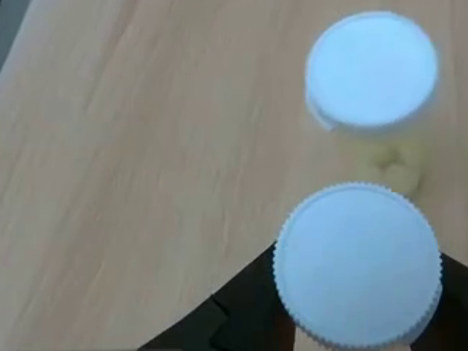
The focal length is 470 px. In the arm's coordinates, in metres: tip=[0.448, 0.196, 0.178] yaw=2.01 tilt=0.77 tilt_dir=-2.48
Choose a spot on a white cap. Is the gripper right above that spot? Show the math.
White cap: at (371, 75)
Where the gripper would land: (346, 261)
Error right in the picture ≈ 0.010 m
Error up in the picture ≈ 0.029 m
Picture right, in the arm's axes = (cos(yaw), sin(yaw)) = (cos(2.01), sin(2.01)) = (-0.425, 0.905)
Picture up, in the arm's axes = (-sin(yaw), cos(yaw)) = (-0.905, -0.425)
Move = error right · picture right + error up · picture up = 0.010 · (-0.425, 0.905) + 0.029 · (-0.905, -0.425) = (-0.030, -0.003) m
New position = tip + move = (0.448, 0.196) + (-0.030, -0.003) = (0.418, 0.193) m
Distance to move = √((-0.030)² + (-0.003)²) = 0.030 m
Lined up (within 0.02 m)? 0.030 ≥ 0.02, so no
